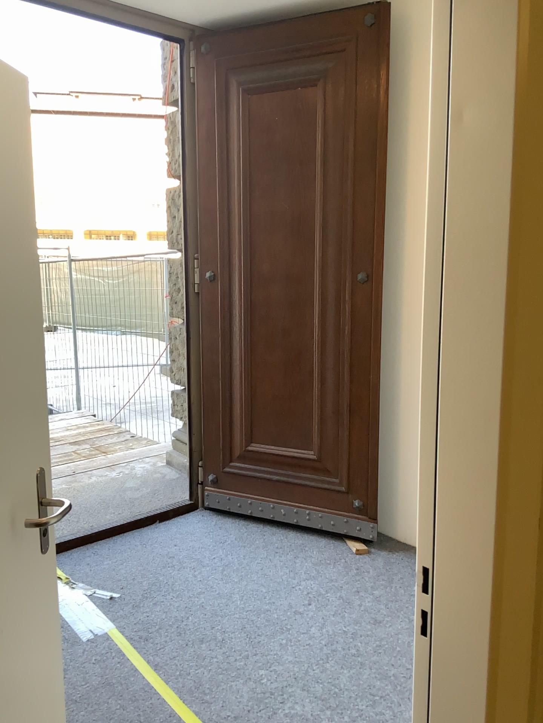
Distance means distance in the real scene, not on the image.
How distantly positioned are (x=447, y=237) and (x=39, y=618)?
1.29m

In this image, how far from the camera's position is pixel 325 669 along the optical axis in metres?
2.34

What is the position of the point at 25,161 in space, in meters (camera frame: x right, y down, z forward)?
(-0.52, -0.41, 1.28)

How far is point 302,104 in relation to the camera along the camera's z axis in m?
3.22

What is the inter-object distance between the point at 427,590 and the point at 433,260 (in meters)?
0.56

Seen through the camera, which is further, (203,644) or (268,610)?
(268,610)

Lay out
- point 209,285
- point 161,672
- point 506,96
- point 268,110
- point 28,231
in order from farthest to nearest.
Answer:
1. point 209,285
2. point 268,110
3. point 161,672
4. point 28,231
5. point 506,96

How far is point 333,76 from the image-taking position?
3.12 metres

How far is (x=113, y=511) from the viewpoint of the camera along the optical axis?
3.77m

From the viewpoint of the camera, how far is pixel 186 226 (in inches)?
143

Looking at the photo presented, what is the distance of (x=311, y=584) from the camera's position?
9.73ft

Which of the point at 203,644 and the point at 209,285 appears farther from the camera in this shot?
the point at 209,285

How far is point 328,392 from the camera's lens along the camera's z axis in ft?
11.0

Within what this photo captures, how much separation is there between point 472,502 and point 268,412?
2.65m

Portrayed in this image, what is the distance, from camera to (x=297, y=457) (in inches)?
138

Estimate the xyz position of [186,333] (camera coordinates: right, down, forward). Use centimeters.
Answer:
(-53, -13, 378)

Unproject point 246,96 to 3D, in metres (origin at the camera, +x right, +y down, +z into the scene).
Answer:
(-0.14, -1.44, 3.36)

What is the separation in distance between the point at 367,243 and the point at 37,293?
2.12m

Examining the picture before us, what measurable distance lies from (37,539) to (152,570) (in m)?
1.83

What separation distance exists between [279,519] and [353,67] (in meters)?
2.56

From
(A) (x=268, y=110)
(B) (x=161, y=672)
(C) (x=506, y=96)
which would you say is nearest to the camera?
(C) (x=506, y=96)

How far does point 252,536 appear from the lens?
350 centimetres

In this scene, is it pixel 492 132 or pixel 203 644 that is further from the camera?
pixel 203 644
